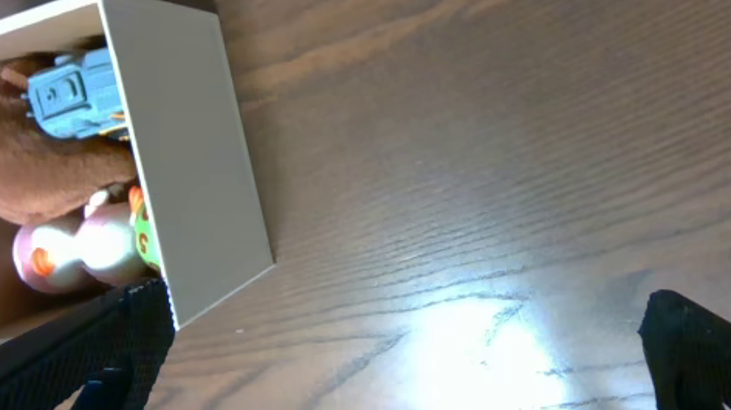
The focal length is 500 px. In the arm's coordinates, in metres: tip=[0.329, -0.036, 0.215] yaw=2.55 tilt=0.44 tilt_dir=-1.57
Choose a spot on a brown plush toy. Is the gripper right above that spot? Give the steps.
Brown plush toy: at (30, 174)
Where the gripper would land: (496, 171)
Error right in the image ≈ -0.287 m
Error up in the image ≈ -0.004 m
Image right, in the arm's axes = (cos(yaw), sin(yaw)) = (cos(2.55), sin(2.55)) = (-0.830, 0.558)
Image up, in the arm's axes = (-sin(yaw), cos(yaw)) = (-0.558, -0.830)
Move = error right * image right + error up * image up = -0.287 * (-0.830, 0.558) + (-0.004) * (-0.558, -0.830) = (0.240, -0.157) m
New position = tip + move = (0.329, -0.036) + (0.240, -0.157) = (0.569, -0.193) m
Length of the move = sqrt(0.240^2 + (-0.157)^2) = 0.287 m
Lined up (within 0.02 m)? 0.287 >= 0.02, so no
